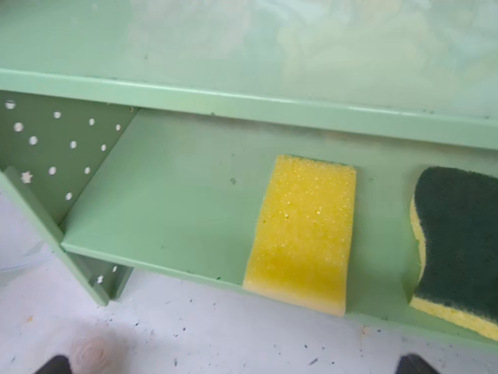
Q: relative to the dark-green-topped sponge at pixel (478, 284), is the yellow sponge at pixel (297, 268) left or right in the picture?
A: left
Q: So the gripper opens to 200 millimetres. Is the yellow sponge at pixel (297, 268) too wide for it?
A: no
